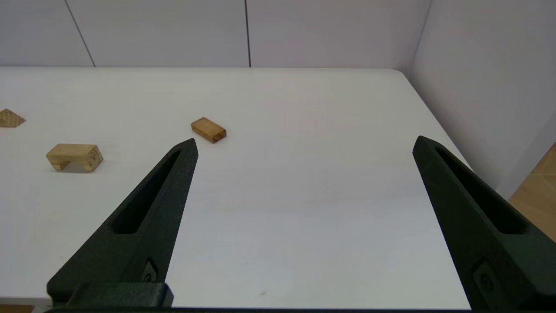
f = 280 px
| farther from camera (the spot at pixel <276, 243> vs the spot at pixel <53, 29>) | the spot at pixel <53, 29> |
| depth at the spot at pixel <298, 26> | 60.6 cm |
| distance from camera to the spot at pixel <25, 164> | 40.2 cm |
